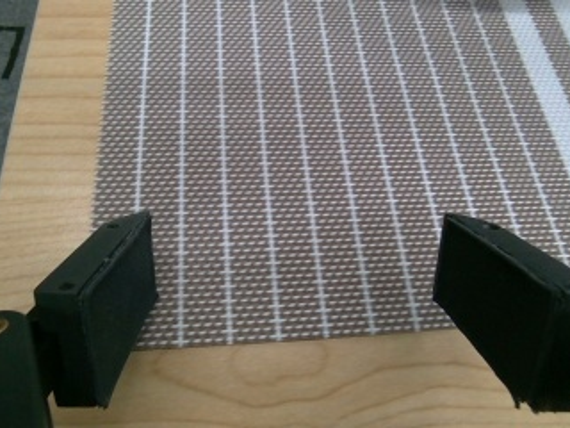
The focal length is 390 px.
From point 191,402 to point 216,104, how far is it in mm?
89

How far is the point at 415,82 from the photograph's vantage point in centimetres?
14.0

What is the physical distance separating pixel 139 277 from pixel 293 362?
0.05 meters

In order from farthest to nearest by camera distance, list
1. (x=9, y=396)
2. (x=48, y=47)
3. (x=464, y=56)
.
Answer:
(x=464, y=56)
(x=48, y=47)
(x=9, y=396)

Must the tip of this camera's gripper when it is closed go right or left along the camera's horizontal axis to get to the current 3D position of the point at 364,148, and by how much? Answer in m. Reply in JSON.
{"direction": "right", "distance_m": 0.023}

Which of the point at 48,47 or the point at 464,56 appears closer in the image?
the point at 48,47

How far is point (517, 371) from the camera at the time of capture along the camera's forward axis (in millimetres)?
71

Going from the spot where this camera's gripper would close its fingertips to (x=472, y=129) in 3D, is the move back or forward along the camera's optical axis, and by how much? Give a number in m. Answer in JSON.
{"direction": "forward", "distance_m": 0.022}

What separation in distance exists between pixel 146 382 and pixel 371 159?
92 mm

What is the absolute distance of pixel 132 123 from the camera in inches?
4.72

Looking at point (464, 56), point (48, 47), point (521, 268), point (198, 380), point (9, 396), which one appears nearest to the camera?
point (9, 396)

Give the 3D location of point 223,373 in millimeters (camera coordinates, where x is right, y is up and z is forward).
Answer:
(-16, -41, 98)

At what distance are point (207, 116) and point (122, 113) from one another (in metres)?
0.03

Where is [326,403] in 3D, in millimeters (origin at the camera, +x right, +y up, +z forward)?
(10, -48, 98)

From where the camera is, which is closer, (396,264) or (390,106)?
(396,264)

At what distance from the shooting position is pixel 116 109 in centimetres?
12.1

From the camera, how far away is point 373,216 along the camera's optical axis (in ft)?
0.39

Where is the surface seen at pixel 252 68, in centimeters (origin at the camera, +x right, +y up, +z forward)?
(-1.2, 5.0, 13.4)

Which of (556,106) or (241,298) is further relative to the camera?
(556,106)

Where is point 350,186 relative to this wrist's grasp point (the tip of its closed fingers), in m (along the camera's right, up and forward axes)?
(0.017, 0.016, 0.008)

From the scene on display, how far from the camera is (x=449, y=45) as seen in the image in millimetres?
149

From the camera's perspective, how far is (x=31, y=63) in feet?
0.41

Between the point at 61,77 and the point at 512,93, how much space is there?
0.517 feet

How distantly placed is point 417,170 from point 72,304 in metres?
0.11

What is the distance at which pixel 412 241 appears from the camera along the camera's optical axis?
0.12 metres

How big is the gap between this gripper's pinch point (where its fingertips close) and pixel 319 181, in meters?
0.02

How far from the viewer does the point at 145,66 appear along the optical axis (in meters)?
0.13
